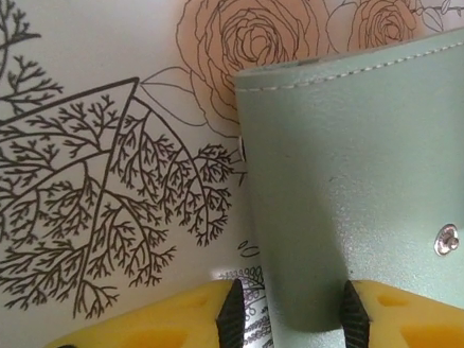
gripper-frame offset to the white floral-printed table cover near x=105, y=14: 3.5 centimeters to the left, 6.1 centimeters up and 0.8 centimeters forward
